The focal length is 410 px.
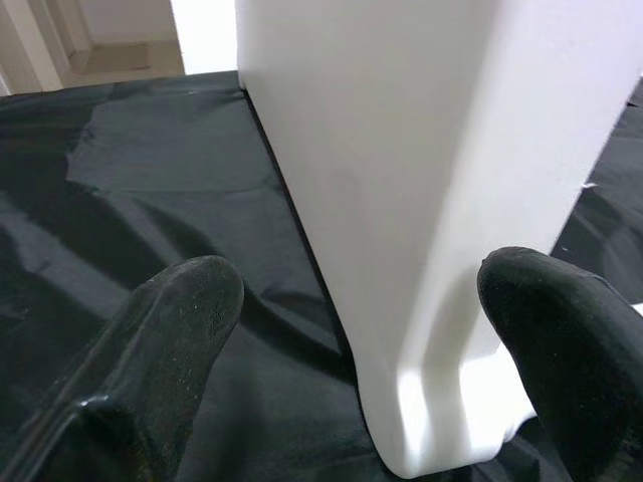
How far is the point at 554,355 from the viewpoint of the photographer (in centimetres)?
7.4

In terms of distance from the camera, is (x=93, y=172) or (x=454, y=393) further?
(x=93, y=172)

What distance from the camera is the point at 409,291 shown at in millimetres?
126

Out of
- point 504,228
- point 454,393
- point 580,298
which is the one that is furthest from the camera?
point 454,393

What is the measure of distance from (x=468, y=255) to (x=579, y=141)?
37 millimetres

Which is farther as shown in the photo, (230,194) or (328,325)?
(230,194)

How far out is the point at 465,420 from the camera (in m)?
0.146

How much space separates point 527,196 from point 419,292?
0.040 meters

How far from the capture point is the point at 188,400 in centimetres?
7.5

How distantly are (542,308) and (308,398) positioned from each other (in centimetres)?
13.9

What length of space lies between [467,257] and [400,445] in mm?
81

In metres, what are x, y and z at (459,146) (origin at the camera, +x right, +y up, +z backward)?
(0.031, 0.022, -0.093)

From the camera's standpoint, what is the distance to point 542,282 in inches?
3.08

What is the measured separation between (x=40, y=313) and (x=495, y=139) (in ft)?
0.817

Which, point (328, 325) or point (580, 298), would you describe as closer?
point (580, 298)

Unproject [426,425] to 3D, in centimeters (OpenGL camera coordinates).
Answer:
(3.6, -6.4, -14.4)

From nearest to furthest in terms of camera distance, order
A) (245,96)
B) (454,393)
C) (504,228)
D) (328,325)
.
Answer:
(504,228), (454,393), (328,325), (245,96)

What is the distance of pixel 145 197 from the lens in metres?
0.324

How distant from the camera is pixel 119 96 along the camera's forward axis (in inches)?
18.84

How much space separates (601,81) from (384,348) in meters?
0.107

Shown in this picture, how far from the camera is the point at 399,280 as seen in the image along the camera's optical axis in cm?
13.3

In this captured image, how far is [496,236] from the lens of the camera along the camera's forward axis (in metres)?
0.106

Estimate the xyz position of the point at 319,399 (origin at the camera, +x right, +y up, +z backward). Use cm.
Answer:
(-0.2, -7.4, -19.3)
